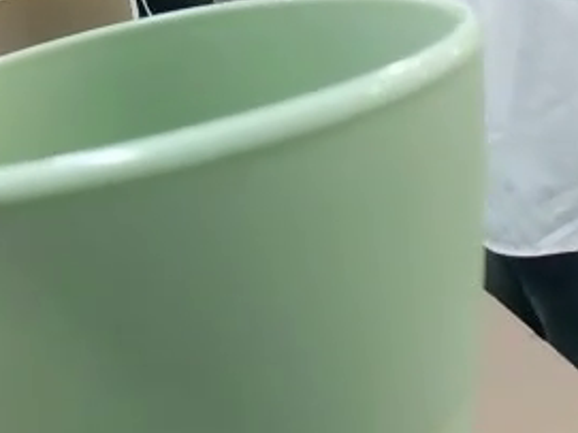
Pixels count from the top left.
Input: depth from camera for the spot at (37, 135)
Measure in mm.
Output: 111 millimeters
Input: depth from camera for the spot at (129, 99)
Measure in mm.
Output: 116 millimeters
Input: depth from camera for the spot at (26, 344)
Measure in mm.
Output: 57 millimeters
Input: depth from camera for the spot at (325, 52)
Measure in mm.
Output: 108 millimeters
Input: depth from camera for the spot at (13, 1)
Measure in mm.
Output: 354 millimeters
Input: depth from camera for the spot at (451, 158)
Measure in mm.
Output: 65 millimeters
